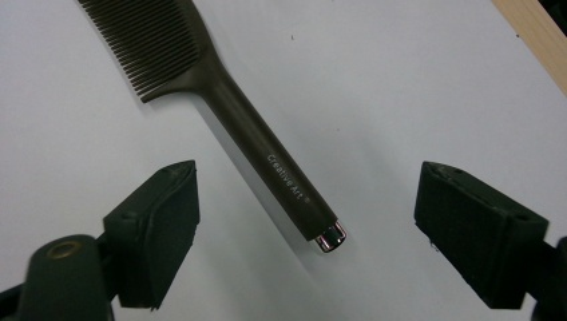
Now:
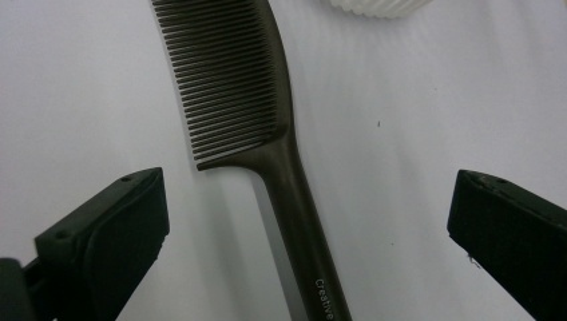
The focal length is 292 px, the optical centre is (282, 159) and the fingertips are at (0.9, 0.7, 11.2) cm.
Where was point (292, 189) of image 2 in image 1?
[227, 94]
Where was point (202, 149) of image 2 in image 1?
[141, 84]
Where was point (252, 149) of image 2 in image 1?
[182, 72]
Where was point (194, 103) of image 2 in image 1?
[120, 46]
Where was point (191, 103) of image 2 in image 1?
[117, 46]
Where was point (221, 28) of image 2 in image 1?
out of view
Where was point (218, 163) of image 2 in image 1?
[159, 93]
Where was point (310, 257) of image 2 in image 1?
[258, 140]
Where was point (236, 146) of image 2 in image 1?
[168, 74]
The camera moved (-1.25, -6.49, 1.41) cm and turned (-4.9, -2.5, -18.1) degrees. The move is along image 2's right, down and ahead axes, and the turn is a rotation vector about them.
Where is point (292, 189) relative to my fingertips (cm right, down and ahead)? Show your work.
In image 1: (227, 94)
Lens distortion: small
Without the rotation = (227, 94) rotated by (4.9, 2.5, 18.1) degrees = (266, 56)
Parallax in y = 56 - 189 = -133 px
Pixels from centre = 56 - 159 = -103 px
Depth = (focal length * move down - pixels from centre * move ahead) / parallax = (292 * (-6.49) - (-103) * 1.41) / (-133) = (-1895.08 - (-145.23)) / (-133) = -1749.85 / (-133) = 13.2 cm
Right of the camera = (x - centre x) * depth / focal length = (292 - 282) * 13.2 / 292 = 0.5 cm
Down from the camera = (y - centre y) * depth / focal length = (189 - 159) * 13.2 / 292 = 1.4 cm
From the fingertips = (right, down, depth) - fingertips = (0.5, 1.4, 13.2) - (0.9, 0.7, 11.2) = (-0.4, 0.7, 2.0) cm
Would closing now pinch that exact spot? no
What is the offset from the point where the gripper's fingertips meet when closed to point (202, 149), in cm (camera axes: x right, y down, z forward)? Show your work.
In image 1: (141, 84)
Lens distortion: small
Without the rotation = (141, 84) rotated by (4.9, 2.5, 18.1) degrees = (186, 20)
Parallax in y = 20 - 149 = -129 px
Pixels from centre = 20 - 159 = -139 px
Depth = (focal length * move down - pixels from centre * move ahead) / parallax = (292 * (-6.49) - (-139) * 1.41) / (-129) = (-1895.08 - (-195.99)) / (-129) = -1699.09 / (-129) = 13.2 cm
Right of the camera = (x - centre x) * depth / focal length = (202 - 282) * 13.2 / 292 = -3.6 cm
Down from the camera = (y - centre y) * depth / focal length = (149 - 159) * 13.2 / 292 = -0.5 cm
From the fingertips = (right, down, depth) - fingertips = (-3.6, -0.5, 13.2) - (0.9, 0.7, 11.2) = (-4.5, -1.2, 2.0) cm
Would closing now pinch that exact spot? no
